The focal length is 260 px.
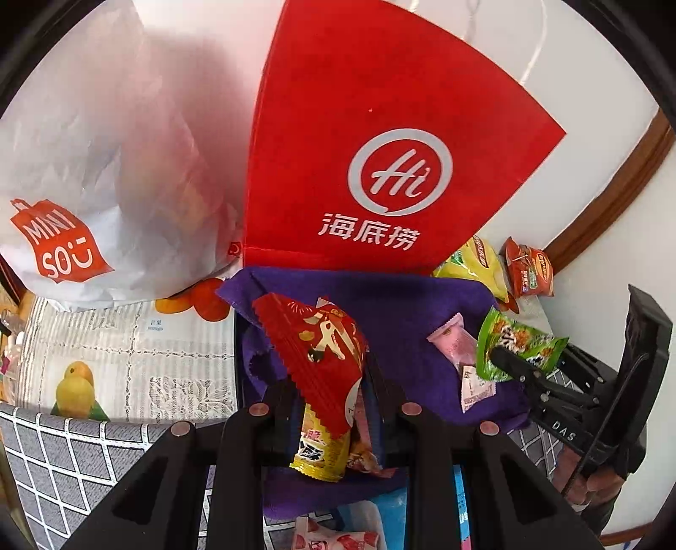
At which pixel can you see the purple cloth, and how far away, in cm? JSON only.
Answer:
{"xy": [397, 305], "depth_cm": 30.0}

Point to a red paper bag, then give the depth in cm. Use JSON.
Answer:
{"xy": [380, 148], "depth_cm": 15.6}

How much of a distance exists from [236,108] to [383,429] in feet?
0.87

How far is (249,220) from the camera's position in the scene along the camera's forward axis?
0.20m

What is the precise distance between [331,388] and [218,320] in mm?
183

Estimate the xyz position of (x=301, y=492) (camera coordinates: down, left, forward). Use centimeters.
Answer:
(14.3, 2.3, 14.7)

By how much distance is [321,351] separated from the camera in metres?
0.09

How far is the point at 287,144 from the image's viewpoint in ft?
0.48

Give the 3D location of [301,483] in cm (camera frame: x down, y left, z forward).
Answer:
(14.3, 2.4, 15.8)

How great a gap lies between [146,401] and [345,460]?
0.564 ft

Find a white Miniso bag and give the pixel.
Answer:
(85, 169)

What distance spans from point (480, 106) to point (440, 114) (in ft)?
0.10

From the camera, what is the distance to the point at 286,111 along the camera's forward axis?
0.12m

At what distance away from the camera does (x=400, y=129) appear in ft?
0.47

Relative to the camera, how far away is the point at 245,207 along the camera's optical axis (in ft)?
0.62

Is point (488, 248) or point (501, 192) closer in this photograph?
point (501, 192)

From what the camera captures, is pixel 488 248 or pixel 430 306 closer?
pixel 430 306

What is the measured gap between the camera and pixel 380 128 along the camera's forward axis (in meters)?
0.14

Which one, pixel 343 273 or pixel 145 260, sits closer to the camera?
pixel 145 260

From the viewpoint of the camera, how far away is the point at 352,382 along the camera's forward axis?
0.10 meters

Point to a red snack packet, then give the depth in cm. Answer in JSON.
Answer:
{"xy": [320, 343], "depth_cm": 9.5}
